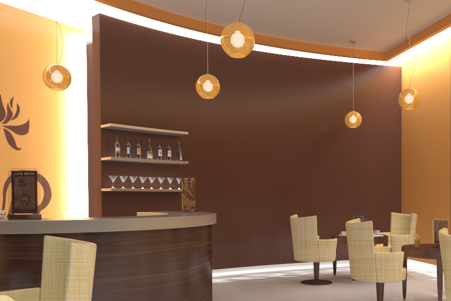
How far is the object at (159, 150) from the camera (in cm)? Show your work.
Edge pixels: (159, 140), (159, 160)
Real size ≈ 29.0 cm
Size in pixels = 160 - 140 = 20 px
Focal length ≈ 480 px
Depth = focal length × real size / size in pixels = 480 × 29.0 / 20 = 696.0 cm
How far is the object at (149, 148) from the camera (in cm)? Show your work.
Edge pixels: (149, 139), (149, 159)
Real size ≈ 29.6 cm
Size in pixels = 159 - 139 = 20 px
Depth = focal length × real size / size in pixels = 480 × 29.6 / 20 = 710.4 cm
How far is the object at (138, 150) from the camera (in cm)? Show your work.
Edge pixels: (138, 138), (138, 158)
Real size ≈ 28.8 cm
Size in pixels = 158 - 138 = 20 px
Depth = focal length × real size / size in pixels = 480 × 28.8 / 20 = 691.2 cm
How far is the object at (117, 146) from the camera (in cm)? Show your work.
Edge pixels: (117, 137), (117, 157)
Real size ≈ 28.0 cm
Size in pixels = 157 - 137 = 20 px
Depth = focal length × real size / size in pixels = 480 × 28.0 / 20 = 672.0 cm
